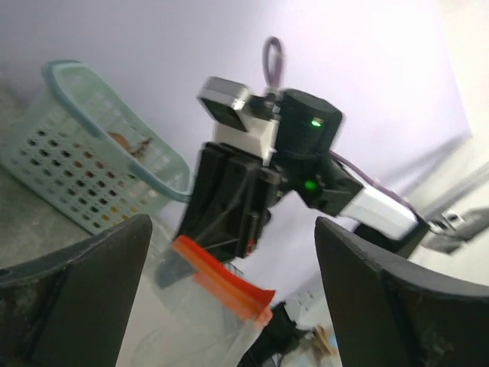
Euclidean distance, fingertips → the basket at <82, 151>, in inches? 15.3 in away.
